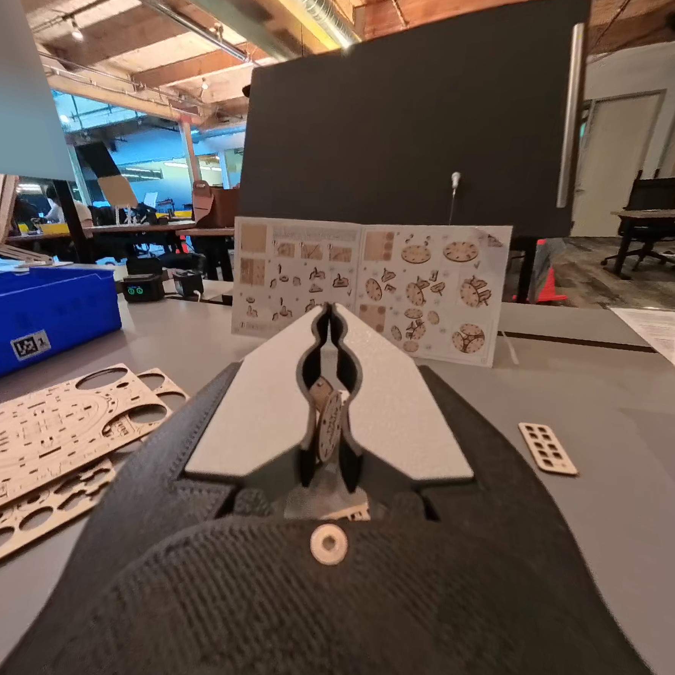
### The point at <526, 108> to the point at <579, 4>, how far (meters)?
The distance of the point at <526, 108> from the point at <579, 4> is about 0.124 m.

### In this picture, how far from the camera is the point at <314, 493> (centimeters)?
Relative to the camera, the point at <314, 493> sits at a depth of 22.3 cm.

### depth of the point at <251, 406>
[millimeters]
In this image, the depth of the point at <251, 406> is roughly 80 mm.

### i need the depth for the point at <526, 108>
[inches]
The distance between the lens and the point at <526, 108> is 14.7 in.

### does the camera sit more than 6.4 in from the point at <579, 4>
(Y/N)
Y

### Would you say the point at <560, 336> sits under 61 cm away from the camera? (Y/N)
Y

